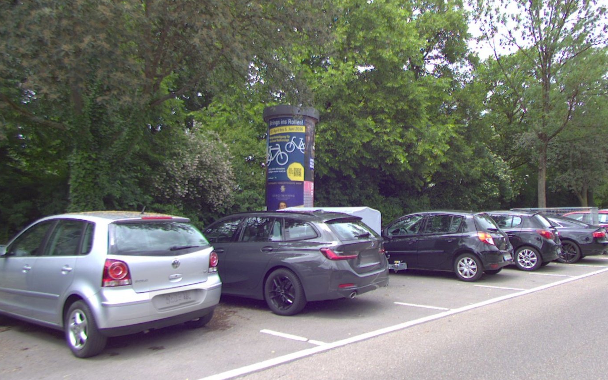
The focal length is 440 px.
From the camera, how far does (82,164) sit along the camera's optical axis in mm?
8867

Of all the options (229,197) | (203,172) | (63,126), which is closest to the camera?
(63,126)

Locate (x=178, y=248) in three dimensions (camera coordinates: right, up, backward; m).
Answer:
(-1.39, -0.63, -4.89)

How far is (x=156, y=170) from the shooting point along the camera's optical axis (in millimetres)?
15518

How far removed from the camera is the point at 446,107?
2765 centimetres

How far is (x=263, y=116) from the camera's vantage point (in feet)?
41.0

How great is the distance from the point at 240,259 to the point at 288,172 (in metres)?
5.51

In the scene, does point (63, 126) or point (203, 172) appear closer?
point (63, 126)

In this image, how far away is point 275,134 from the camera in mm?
12094

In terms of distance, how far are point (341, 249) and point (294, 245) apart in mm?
705

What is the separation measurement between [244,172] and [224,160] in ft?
9.08

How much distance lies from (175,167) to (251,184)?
4.38 metres

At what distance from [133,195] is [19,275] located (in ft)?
31.6

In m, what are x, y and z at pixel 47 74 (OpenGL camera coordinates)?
(-4.09, 1.77, -7.14)

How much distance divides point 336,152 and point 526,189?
20.1m

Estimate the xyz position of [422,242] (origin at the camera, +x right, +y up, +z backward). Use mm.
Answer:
(2669, -1124, -9762)

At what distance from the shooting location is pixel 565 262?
1191 centimetres

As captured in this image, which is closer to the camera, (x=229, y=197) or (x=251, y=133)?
(x=229, y=197)

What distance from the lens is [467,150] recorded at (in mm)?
25503

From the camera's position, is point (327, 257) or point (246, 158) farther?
point (246, 158)

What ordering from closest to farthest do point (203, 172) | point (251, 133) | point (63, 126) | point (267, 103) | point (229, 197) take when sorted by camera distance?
point (63, 126), point (267, 103), point (203, 172), point (229, 197), point (251, 133)

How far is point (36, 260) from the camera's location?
203 inches

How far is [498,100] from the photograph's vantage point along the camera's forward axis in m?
31.5
